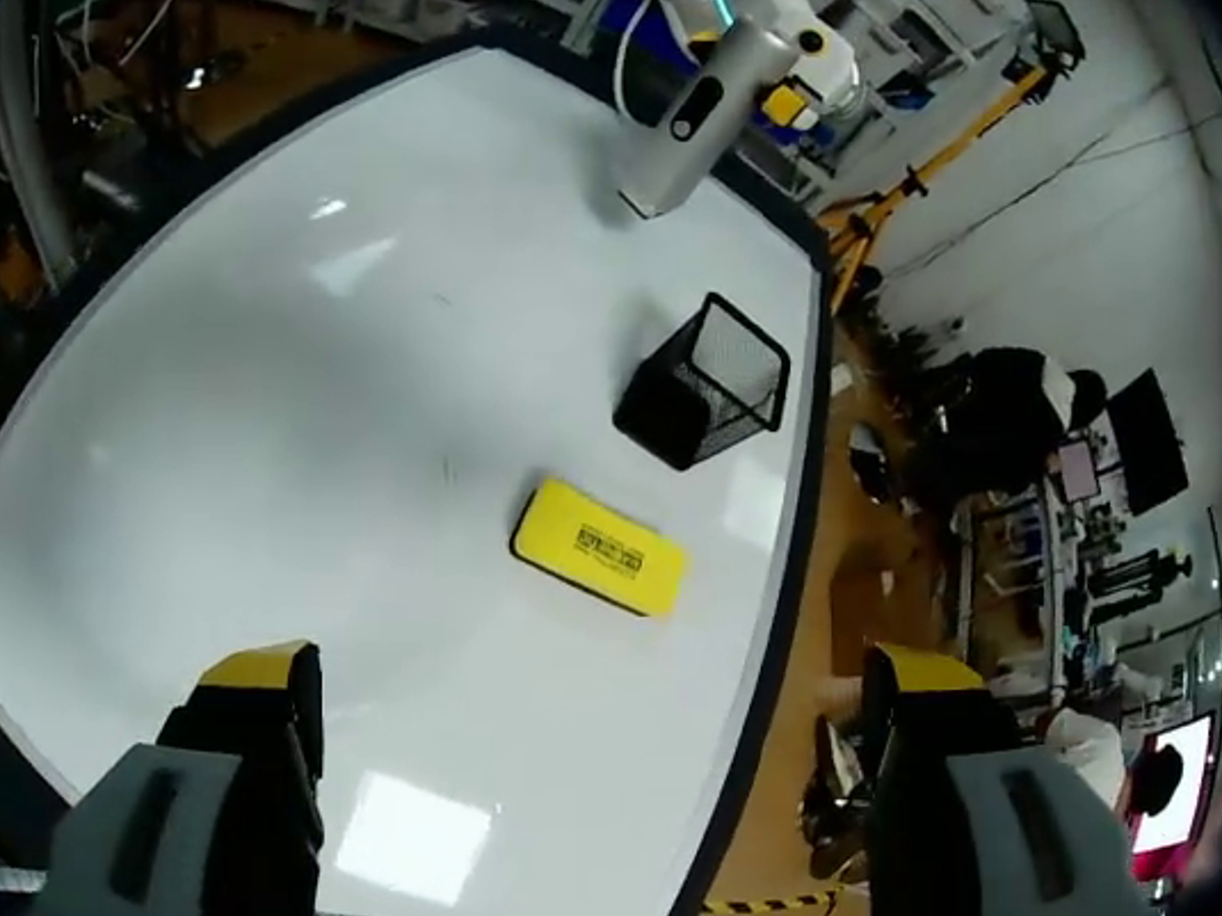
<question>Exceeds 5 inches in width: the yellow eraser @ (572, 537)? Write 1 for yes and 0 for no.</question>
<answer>0</answer>
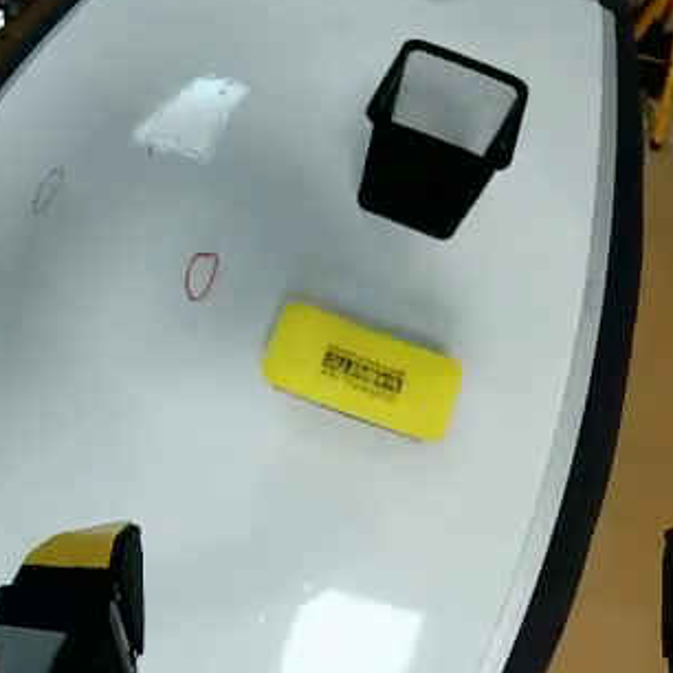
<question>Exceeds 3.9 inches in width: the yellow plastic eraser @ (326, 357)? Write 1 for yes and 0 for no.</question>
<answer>0</answer>
